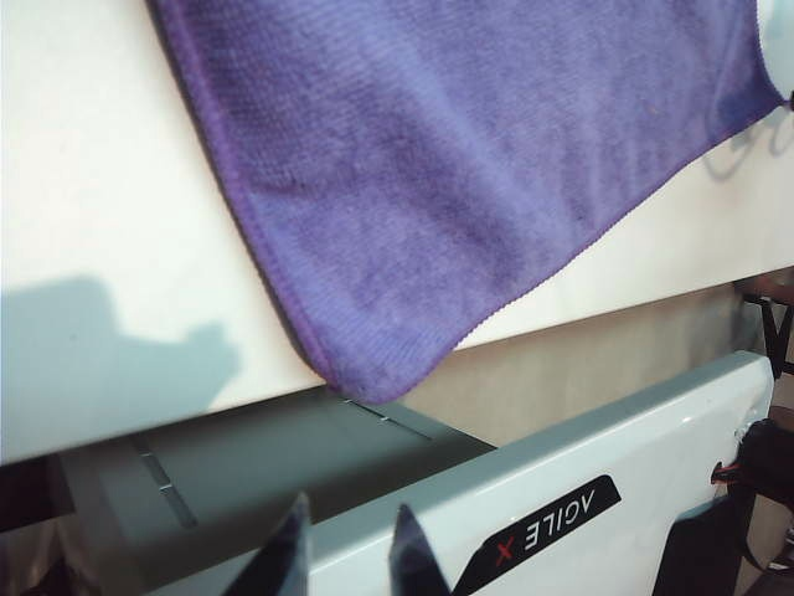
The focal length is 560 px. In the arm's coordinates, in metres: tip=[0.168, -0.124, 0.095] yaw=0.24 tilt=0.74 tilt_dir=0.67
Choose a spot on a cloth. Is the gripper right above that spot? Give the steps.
Cloth: pixel (419, 155)
Going straight down, the gripper lands at: (193, 389)
Error right in the image ≈ 0.065 m
Error up in the image ≈ 0.063 m
Image right, in the arm's axes = (cos(yaw), sin(yaw)) = (cos(0.24), sin(0.24)) = (0.971, 0.238)
Image up, in the arm's axes = (-sin(yaw), cos(yaw)) = (-0.238, 0.971)
Move = error right * image right + error up * image up = 0.065 * (0.971, 0.238) + 0.063 * (-0.238, 0.971) = (0.048, 0.077) m
New position = tip + move = (0.168, -0.124) + (0.048, 0.077) = (0.216, -0.047) m
Distance to move = sqrt(0.048^2 + 0.077^2) = 0.091 m
Lined up (within 0.02 m)? 0.091 >= 0.02, so no
